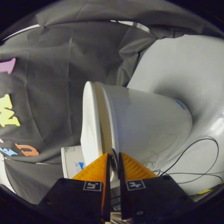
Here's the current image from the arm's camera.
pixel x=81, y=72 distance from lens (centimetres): 81.4
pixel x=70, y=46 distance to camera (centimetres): 59.4
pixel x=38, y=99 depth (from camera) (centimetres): 74.8
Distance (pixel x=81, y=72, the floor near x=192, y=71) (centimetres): 84.8
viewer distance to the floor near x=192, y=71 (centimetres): 33.1
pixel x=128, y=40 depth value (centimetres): 60.5
